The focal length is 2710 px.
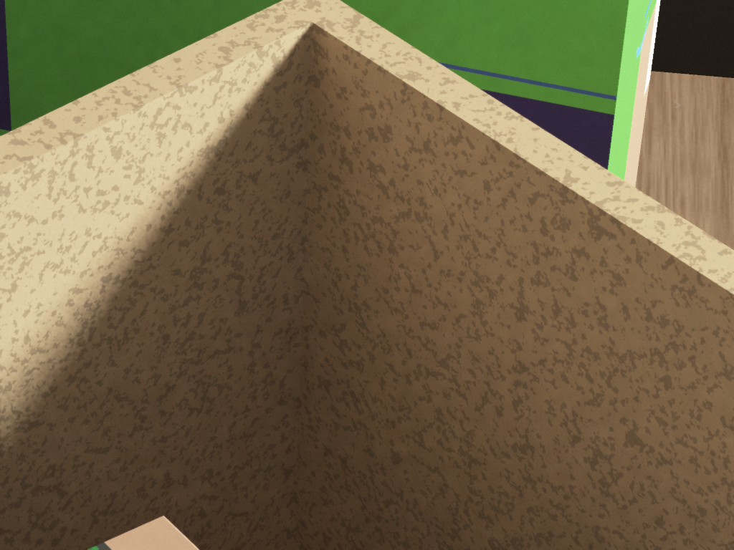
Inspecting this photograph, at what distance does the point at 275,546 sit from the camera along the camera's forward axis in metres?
0.606

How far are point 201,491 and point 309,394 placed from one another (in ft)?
0.101

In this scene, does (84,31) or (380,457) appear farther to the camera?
(84,31)

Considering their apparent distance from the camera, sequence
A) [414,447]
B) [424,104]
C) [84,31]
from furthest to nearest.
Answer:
1. [84,31]
2. [414,447]
3. [424,104]

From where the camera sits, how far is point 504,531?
545 millimetres

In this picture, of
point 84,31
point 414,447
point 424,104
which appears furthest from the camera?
point 84,31

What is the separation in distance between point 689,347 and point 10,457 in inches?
5.32

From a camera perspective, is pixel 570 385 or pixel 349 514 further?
pixel 349 514

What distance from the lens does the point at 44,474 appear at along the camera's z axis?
53.2cm

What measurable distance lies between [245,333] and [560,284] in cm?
8.5

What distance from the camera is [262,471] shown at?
0.587m

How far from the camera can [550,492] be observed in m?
0.527

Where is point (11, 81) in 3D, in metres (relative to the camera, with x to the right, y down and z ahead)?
(-0.082, -0.044, 0.621)

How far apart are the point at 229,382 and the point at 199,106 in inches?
2.96

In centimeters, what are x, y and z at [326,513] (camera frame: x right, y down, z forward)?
(-0.9, 5.2, 59.4)

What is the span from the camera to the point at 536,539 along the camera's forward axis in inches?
21.17

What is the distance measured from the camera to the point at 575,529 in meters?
0.526

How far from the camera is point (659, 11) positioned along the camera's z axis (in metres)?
1.019

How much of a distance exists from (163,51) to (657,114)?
305mm

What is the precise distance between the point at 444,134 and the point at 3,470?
10.7cm

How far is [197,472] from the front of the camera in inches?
22.40

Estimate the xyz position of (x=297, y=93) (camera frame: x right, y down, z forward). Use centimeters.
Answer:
(-1.4, -3.5, 52.8)

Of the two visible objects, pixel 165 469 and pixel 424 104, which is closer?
pixel 424 104
